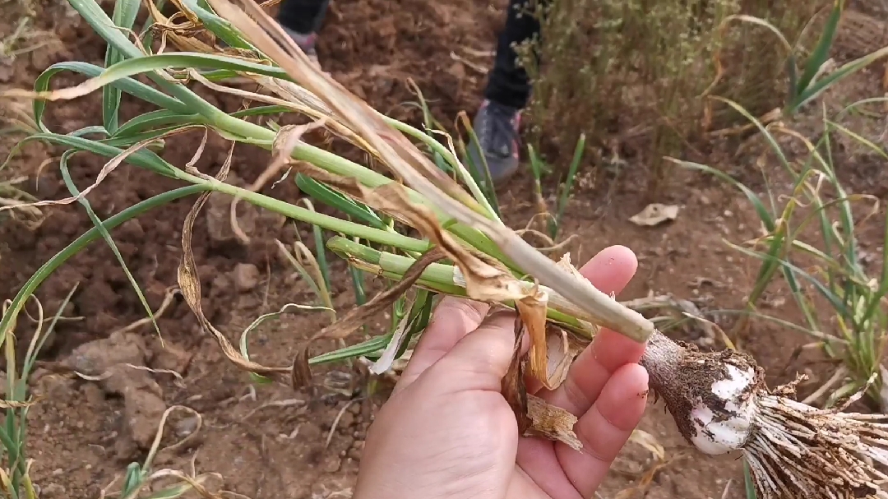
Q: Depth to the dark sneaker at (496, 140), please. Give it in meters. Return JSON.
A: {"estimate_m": 1.481}
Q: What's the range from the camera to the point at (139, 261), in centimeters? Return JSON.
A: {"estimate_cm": 132.7}
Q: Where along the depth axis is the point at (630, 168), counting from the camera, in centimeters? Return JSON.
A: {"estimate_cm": 145.9}
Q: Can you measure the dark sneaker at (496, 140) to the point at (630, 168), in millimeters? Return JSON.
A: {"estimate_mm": 232}
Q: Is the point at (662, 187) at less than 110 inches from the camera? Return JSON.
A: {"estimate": true}
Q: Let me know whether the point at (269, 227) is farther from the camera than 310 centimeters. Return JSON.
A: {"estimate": false}
